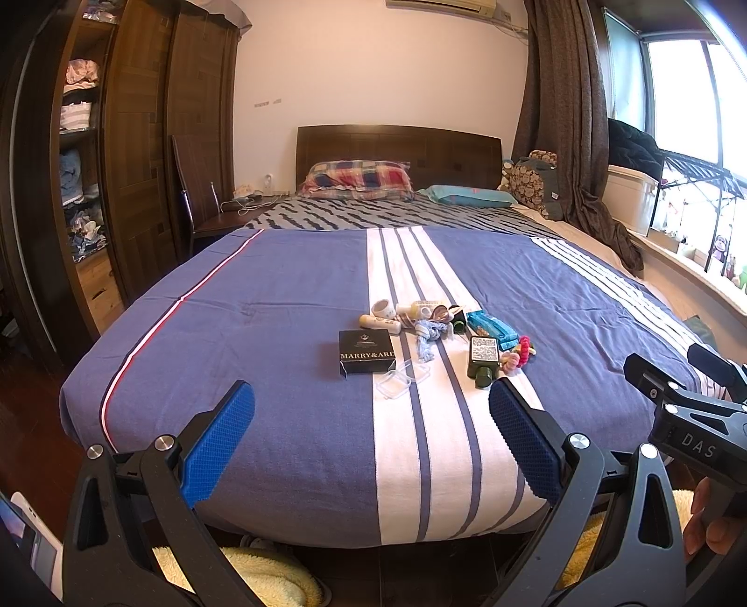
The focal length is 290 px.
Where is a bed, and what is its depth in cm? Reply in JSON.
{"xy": [290, 299], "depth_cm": 52.4}
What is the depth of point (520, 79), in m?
1.504
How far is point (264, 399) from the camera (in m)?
0.307
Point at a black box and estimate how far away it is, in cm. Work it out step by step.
Location: (367, 357)
Edges: (339, 354), (393, 348)
Size in the image = √((393 - 339)² + (354 - 348)²) = 54 px
Actual size ≈ 6.9 cm
Distance = focal length × actual size / size in the image = 290 × 6.9 / 54 = 37.1 cm
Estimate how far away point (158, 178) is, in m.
1.116
